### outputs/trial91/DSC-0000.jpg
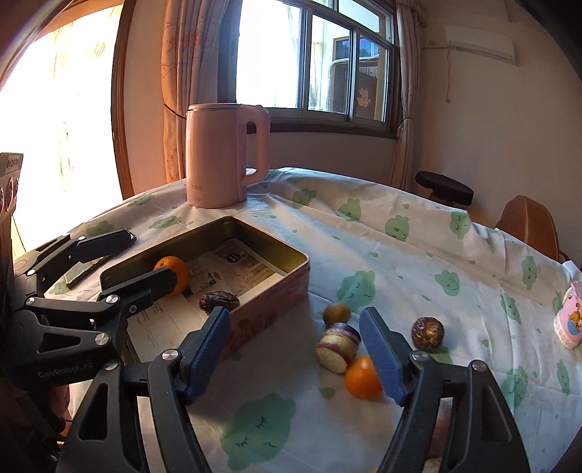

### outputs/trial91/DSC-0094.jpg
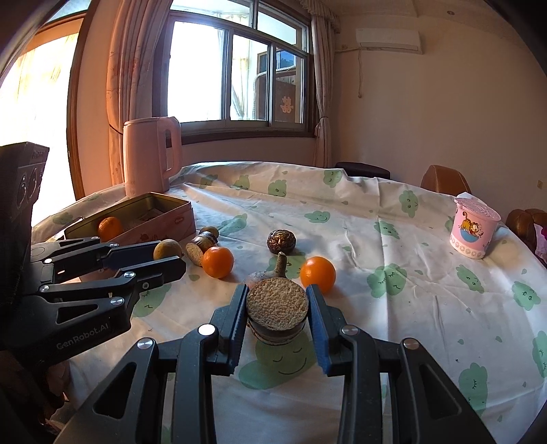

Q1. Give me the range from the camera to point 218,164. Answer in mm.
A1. 537 mm

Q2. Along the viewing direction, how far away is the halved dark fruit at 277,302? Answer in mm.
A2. 105 mm

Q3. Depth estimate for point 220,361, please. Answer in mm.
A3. 64 mm

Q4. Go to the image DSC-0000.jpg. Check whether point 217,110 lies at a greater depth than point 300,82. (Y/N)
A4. N

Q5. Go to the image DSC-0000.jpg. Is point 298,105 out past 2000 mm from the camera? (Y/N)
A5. N

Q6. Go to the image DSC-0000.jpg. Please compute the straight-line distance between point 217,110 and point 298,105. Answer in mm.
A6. 1199 mm

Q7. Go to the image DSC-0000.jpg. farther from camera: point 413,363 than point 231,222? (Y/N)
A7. N

